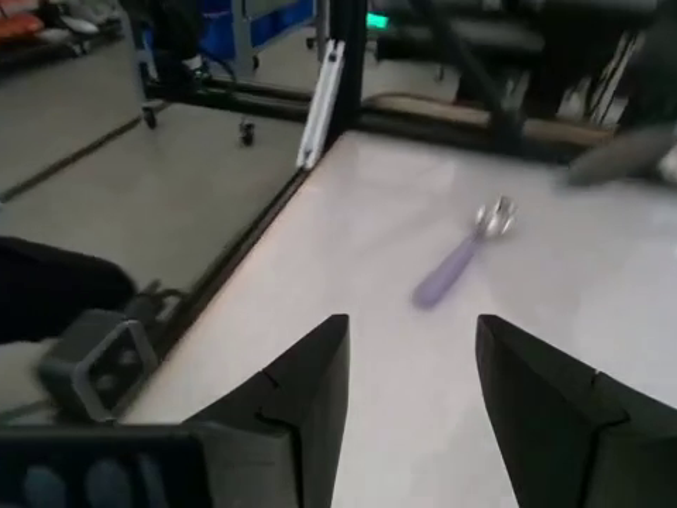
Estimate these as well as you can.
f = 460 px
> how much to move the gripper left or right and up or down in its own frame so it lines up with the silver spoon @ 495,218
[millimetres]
Go 113 millimetres to the right and 69 millimetres down.
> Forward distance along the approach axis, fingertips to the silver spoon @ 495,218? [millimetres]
353 millimetres from the fingertips.
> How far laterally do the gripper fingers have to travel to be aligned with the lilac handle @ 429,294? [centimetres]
That's 3 centimetres to the right.
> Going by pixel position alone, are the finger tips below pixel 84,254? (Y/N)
Y.
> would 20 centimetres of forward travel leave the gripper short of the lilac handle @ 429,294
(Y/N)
Y
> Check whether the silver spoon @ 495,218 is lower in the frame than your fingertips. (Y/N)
N.
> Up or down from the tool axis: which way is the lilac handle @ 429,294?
Go down.
